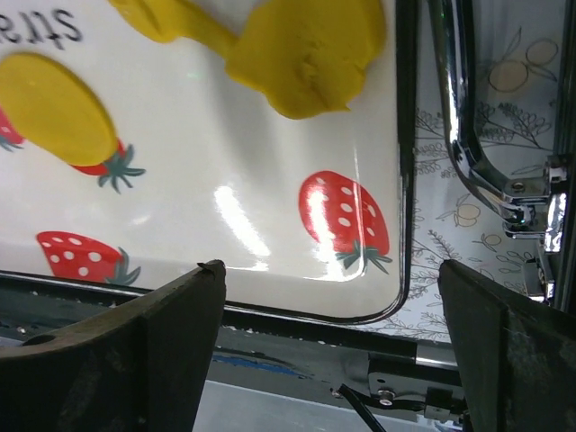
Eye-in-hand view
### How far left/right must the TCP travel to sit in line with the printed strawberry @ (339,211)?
right: 0.3cm

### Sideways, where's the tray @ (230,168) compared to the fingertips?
left: 4.6cm

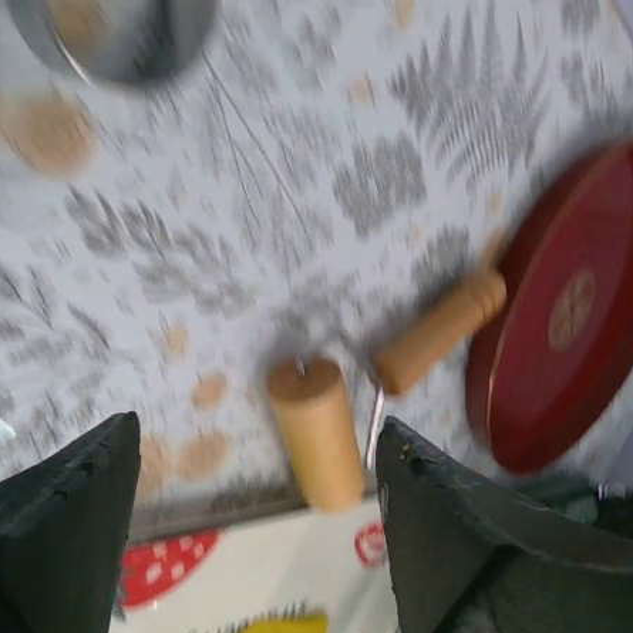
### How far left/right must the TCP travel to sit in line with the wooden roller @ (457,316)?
right: 12.5cm

